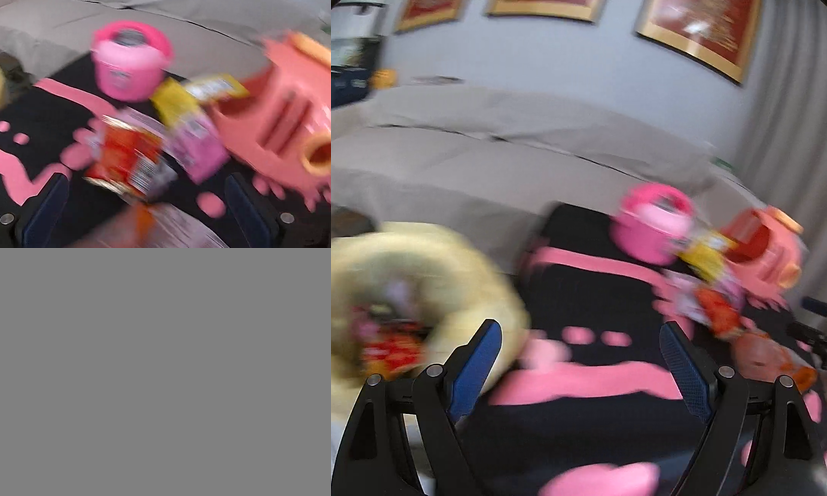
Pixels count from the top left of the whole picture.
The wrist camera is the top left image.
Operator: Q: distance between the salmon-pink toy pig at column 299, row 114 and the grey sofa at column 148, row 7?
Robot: The direct distance between the salmon-pink toy pig at column 299, row 114 and the grey sofa at column 148, row 7 works out to 111.1 centimeters.
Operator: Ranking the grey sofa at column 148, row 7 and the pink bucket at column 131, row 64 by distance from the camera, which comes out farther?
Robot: Comparing the pink bucket at column 131, row 64 and the grey sofa at column 148, row 7, the more distant object is the grey sofa.
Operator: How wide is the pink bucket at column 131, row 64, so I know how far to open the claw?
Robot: Measured across, the pink bucket at column 131, row 64 comes to 12.9 centimeters.
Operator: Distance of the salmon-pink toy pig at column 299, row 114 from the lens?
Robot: The depth of the salmon-pink toy pig at column 299, row 114 is 16.9 centimeters.
